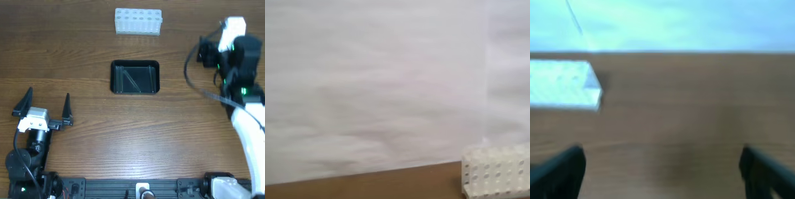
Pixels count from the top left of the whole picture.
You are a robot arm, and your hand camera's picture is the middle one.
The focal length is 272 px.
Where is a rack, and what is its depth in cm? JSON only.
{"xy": [510, 173], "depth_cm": 50.9}
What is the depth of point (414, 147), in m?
0.663
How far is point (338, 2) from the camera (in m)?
0.541
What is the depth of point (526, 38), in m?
0.612
